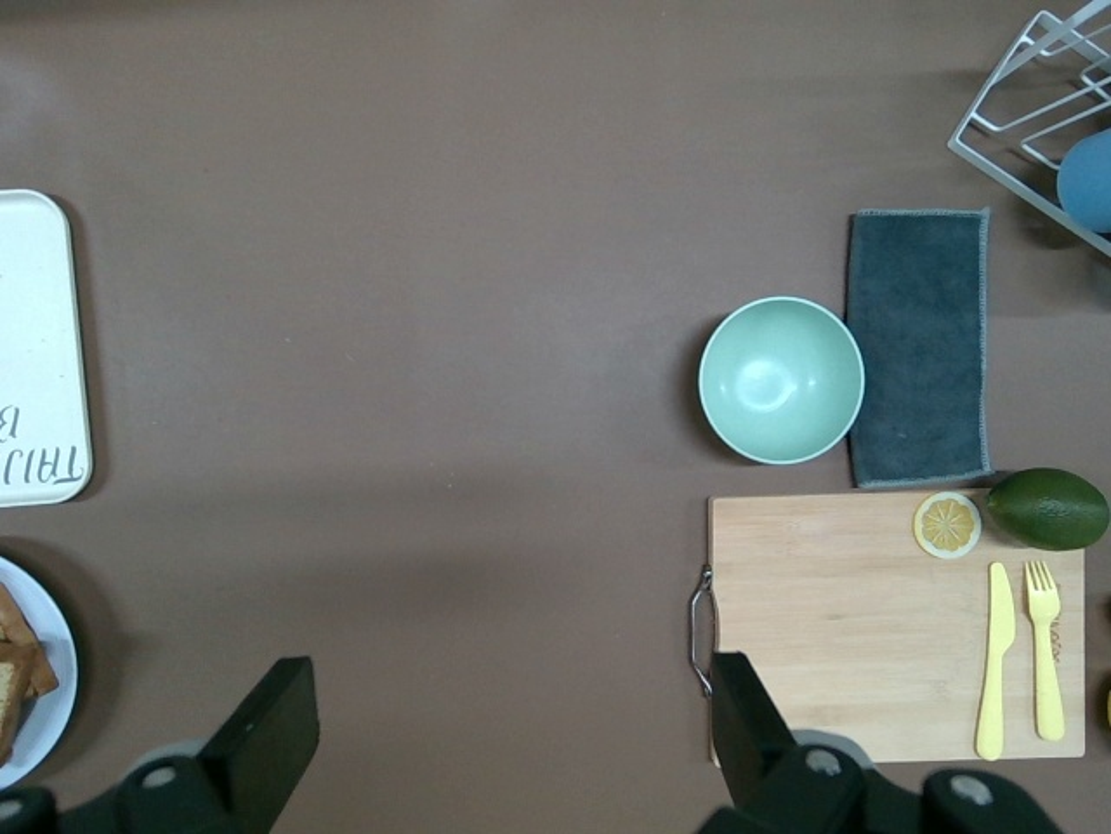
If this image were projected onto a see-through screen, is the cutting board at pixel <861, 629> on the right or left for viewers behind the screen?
left
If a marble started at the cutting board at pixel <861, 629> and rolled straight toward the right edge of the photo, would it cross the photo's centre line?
no
